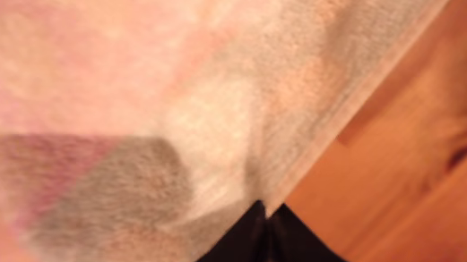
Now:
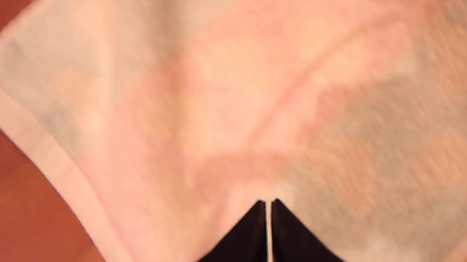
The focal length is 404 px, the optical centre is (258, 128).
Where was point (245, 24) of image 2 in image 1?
out of view
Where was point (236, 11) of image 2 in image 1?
out of view
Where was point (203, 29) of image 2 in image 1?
out of view
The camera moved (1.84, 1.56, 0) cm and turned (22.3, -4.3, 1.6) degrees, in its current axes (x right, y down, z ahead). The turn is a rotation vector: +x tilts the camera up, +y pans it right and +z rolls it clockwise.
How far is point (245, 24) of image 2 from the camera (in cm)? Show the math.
Match in image 1: out of view, so can't triangulate
Estimated depth ≈ 20.0 cm
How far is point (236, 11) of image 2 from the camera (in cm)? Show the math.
Match in image 1: out of view, so can't triangulate
Estimated depth ≈ 20.2 cm
